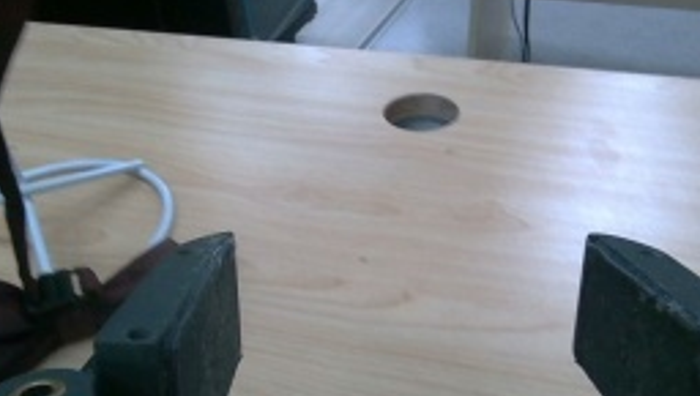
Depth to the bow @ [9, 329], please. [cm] approx. 24.3 centimeters
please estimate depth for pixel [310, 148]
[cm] approx. 36.9 centimeters
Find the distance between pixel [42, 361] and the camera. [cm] approx. 24.9 centimeters
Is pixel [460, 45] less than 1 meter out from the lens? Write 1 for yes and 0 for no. 0
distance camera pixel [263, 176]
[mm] approx. 350 millimeters
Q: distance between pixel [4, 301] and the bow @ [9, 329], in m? approx. 0.013 meters
